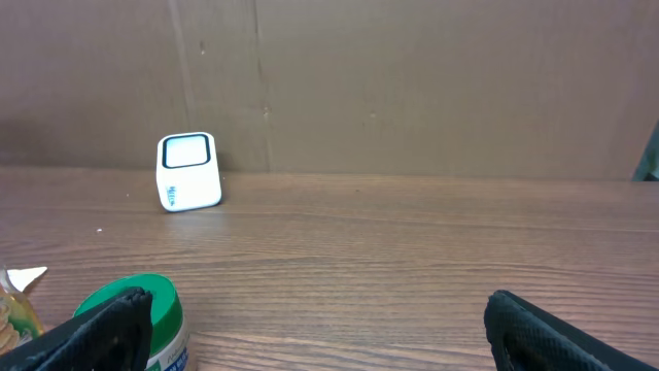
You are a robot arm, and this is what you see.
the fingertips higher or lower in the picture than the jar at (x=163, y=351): Higher
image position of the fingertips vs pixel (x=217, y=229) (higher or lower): Lower
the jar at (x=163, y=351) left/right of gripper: Left
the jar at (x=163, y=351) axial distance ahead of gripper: 8.5 cm
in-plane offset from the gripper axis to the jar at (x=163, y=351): Left by 11.1 cm / down by 12.6 cm
